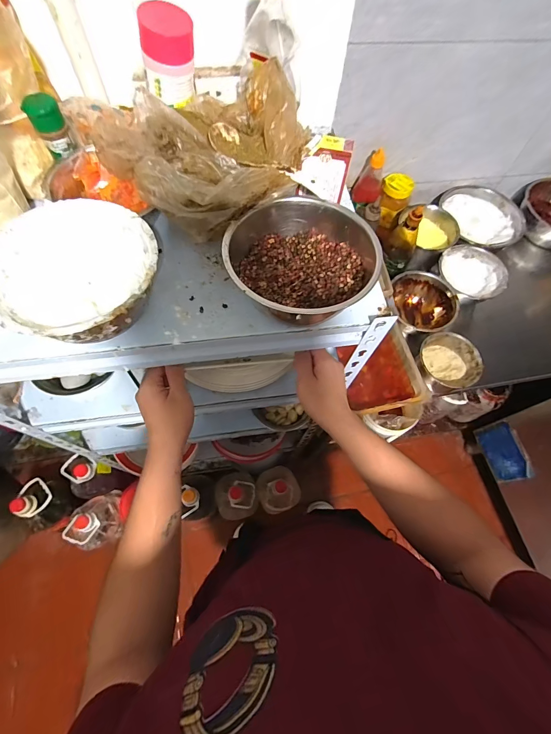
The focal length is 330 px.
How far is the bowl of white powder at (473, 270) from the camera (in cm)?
88.6
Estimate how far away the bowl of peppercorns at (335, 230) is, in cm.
38.7
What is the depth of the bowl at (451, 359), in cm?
76.8
